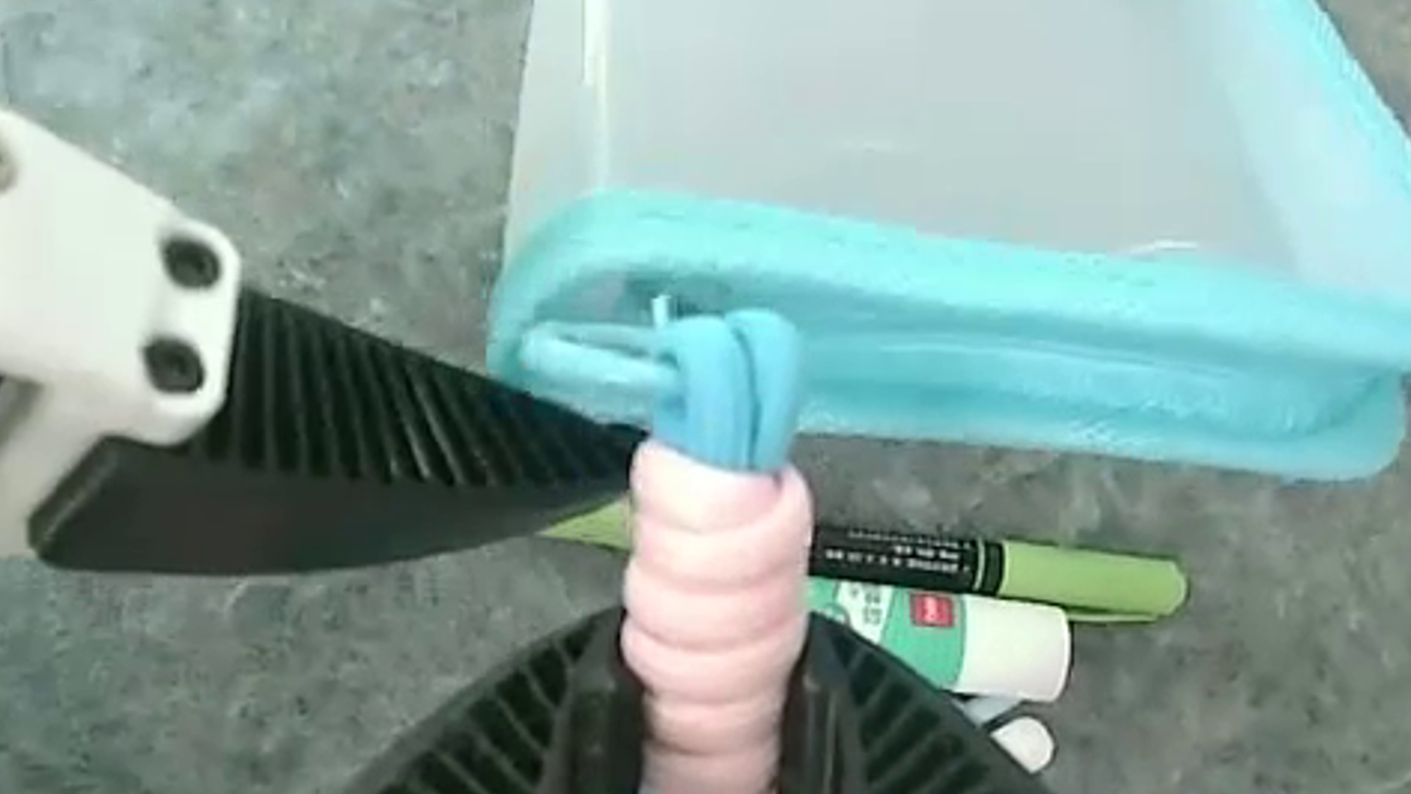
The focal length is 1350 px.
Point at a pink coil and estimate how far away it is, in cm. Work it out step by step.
Position in the image: (717, 568)
Endpoints: (621, 636), (799, 649)
Size in the image = sqrt((799 - 621)**2 + (649 - 636)**2) = 178 px
True size ~ 1.7 cm
Distance from the camera = focal length * true size / size in the image = 1350 * 1.7 / 178 = 12.9 cm
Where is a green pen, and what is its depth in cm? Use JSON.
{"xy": [1102, 589], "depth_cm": 28.8}
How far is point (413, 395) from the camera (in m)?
0.140
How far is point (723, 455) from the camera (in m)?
0.122
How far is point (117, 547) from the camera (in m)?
0.117
